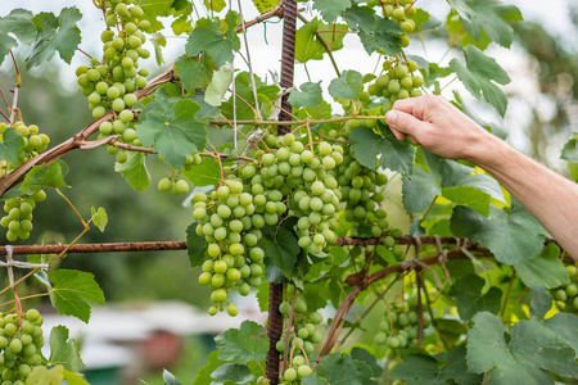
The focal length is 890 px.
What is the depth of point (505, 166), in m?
0.980
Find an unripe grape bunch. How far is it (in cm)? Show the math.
Position in the image: (266, 207)
Edge pixels: (199, 281), (330, 145)
Span in pixels = √((330 − 199)² + (281 − 145)²) = 189 px
Actual span ≈ 18.9 cm
Distance = focal length × actual span / span in pixels = 890 × 18.9 / 189 = 89.0 cm
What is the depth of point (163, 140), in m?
0.828
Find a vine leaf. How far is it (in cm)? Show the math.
Position in the image: (501, 231)
Edge pixels: (451, 218), (542, 243)
Span in pixels = √((542 − 451)² + (243 − 218)²) = 94 px
Actual span ≈ 11.6 cm
Distance = focal length × actual span / span in pixels = 890 × 11.6 / 94 = 109.8 cm
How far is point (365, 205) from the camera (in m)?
1.061
